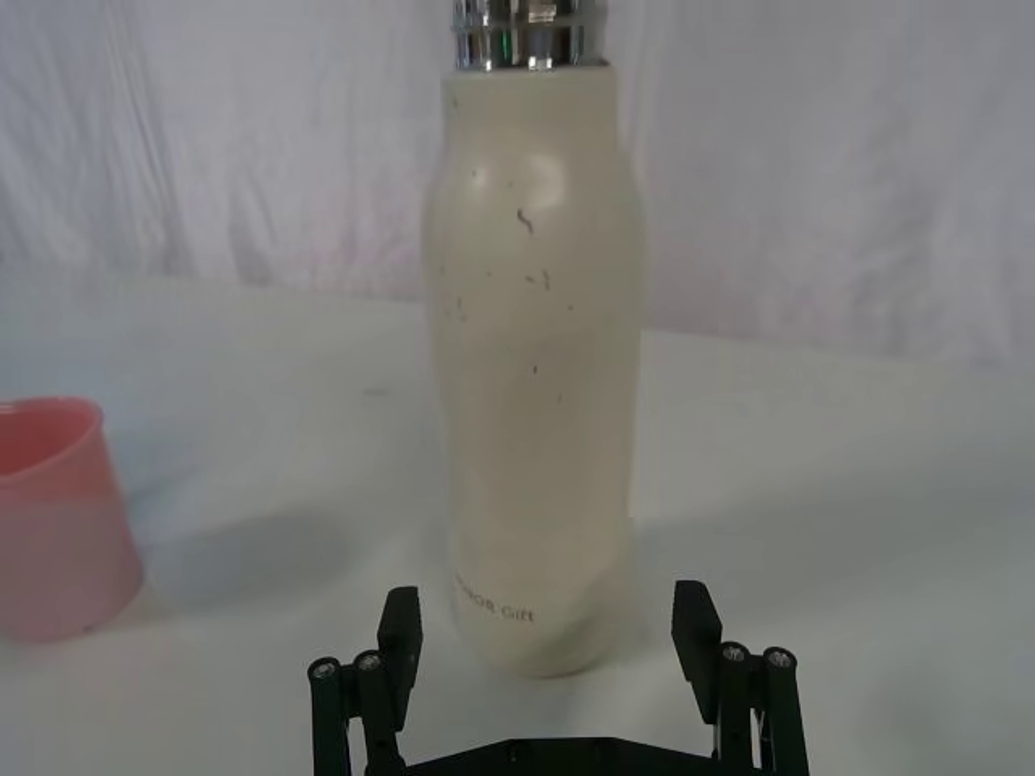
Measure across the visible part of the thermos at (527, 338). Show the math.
Actual size ≈ 6.1 cm
Endpoints: (430, 338), (639, 338)
Apparent size = 639 − 430 = 209 px
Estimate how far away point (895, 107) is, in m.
0.45
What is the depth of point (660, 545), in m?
0.30
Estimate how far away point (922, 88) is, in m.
0.44
